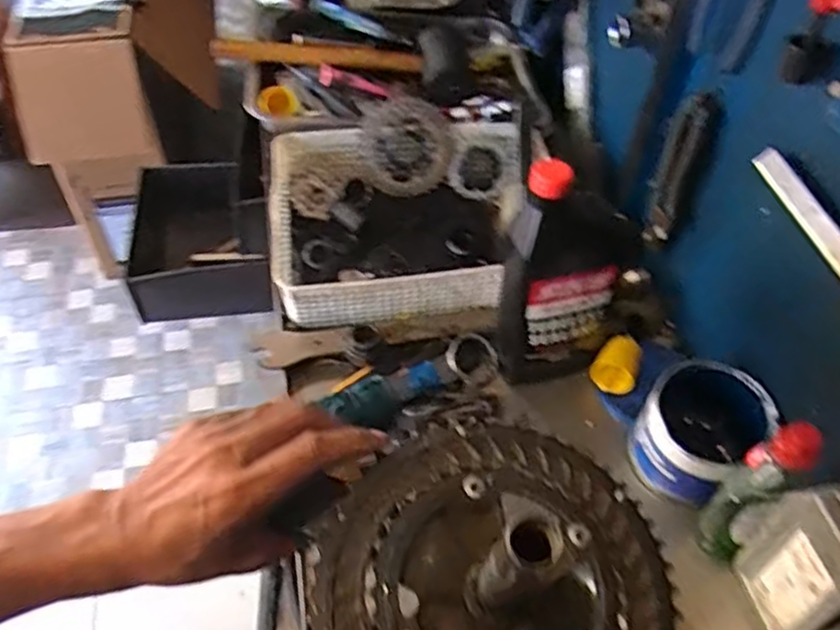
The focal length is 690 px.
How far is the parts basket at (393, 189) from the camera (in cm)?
80.5
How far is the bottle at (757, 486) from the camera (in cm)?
56.7
